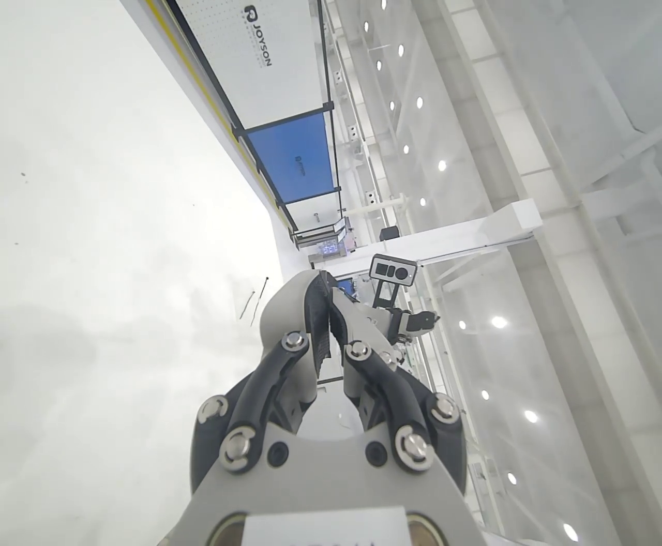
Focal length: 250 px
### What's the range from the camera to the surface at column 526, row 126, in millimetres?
about 2397 millimetres

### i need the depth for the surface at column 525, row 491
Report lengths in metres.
about 3.062 metres

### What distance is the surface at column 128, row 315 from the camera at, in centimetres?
about 21.5 centimetres

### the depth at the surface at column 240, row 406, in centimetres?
about 6.8 centimetres

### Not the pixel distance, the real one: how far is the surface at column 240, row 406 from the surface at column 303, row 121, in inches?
about 107.6 inches

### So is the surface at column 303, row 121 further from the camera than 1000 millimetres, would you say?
yep

